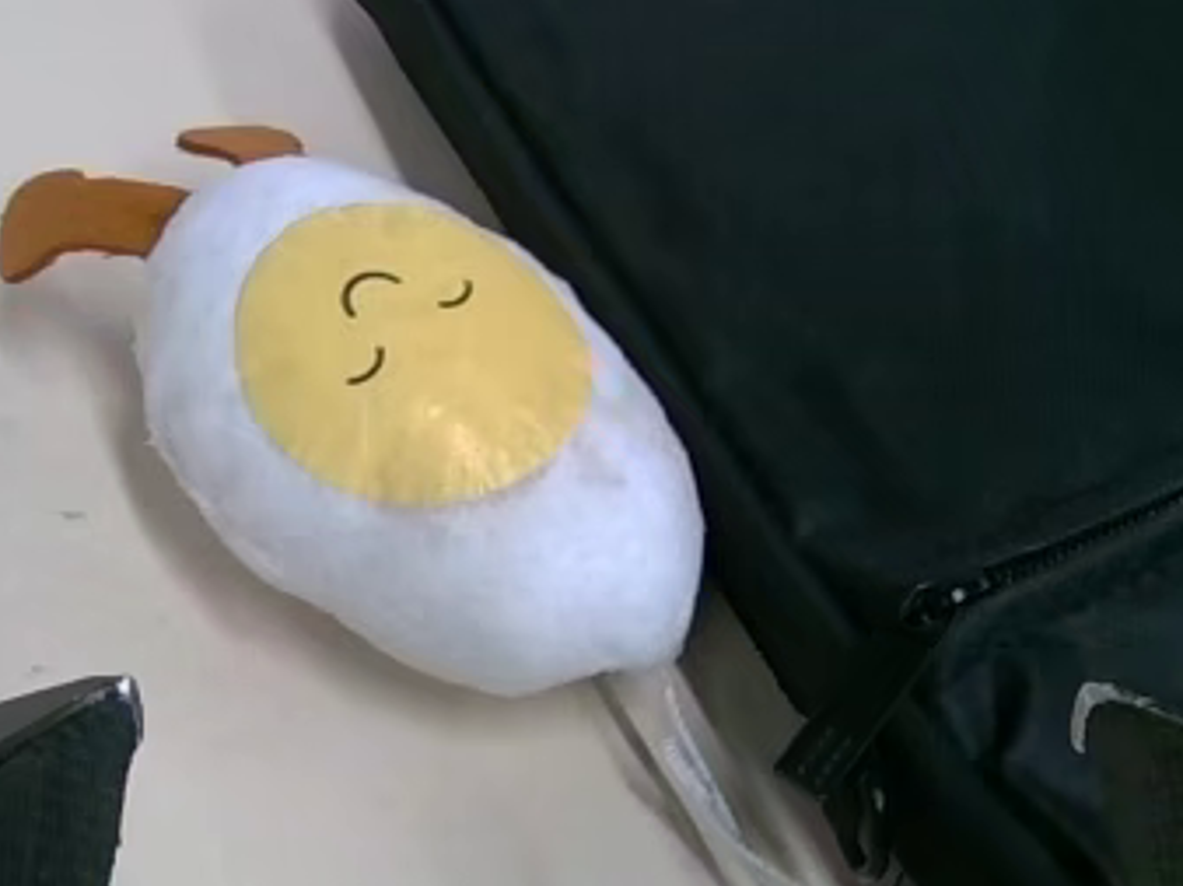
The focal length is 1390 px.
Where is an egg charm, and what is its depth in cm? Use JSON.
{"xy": [390, 407], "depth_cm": 18.1}
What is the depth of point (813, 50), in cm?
26.5
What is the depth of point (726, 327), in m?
0.21
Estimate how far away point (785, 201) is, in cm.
23.5
